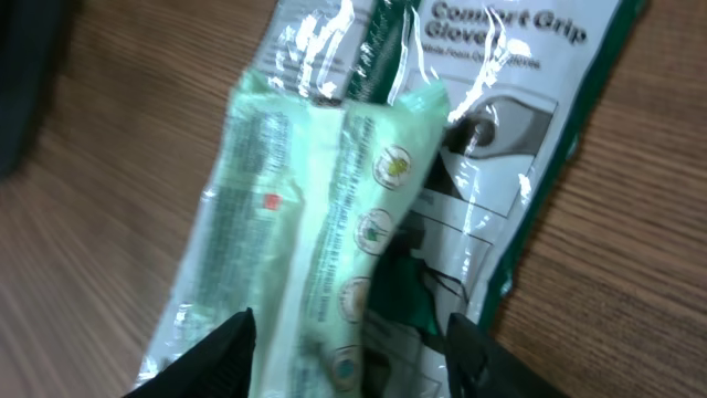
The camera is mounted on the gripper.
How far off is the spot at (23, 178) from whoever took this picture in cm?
Around 27.7 cm
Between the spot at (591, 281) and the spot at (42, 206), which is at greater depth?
The spot at (42, 206)
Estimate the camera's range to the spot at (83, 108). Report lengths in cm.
Around 24.9 cm
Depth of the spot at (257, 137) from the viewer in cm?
Around 12.1 cm
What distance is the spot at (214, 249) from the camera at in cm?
Around 12.3 cm
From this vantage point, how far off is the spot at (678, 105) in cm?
Around 10.5 cm
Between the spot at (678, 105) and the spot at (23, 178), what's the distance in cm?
Around 39.1 cm
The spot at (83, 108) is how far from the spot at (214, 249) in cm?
Around 20.6 cm
